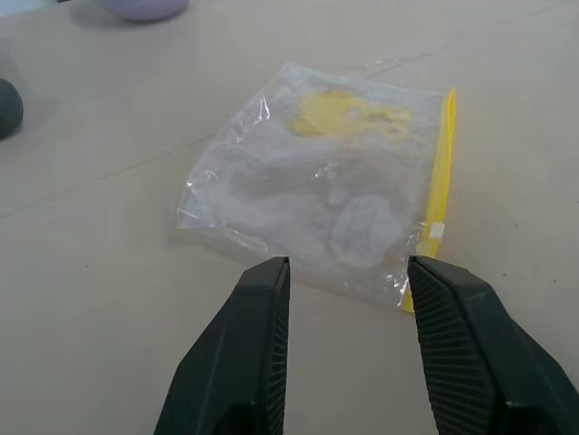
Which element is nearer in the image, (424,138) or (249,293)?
(249,293)

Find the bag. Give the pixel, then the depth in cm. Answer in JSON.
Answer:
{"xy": [331, 180], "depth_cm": 26.8}

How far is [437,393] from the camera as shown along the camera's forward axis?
78mm

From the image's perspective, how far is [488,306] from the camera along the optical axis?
69 millimetres

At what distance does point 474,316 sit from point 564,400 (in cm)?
1.7

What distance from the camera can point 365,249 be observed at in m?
0.23

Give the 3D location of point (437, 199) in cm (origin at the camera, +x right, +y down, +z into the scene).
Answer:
(8.6, -1.0, 25.0)

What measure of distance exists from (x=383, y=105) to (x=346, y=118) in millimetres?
34

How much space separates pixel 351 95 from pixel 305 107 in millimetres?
39

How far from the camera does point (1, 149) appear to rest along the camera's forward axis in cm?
35.5

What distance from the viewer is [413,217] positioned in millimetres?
242

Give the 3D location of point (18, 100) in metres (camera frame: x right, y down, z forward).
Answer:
(-0.219, -0.095, 0.361)

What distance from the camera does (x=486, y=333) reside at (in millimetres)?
64

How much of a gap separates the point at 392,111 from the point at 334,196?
99 mm

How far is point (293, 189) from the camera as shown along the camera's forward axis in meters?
0.27

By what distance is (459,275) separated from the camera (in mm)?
80
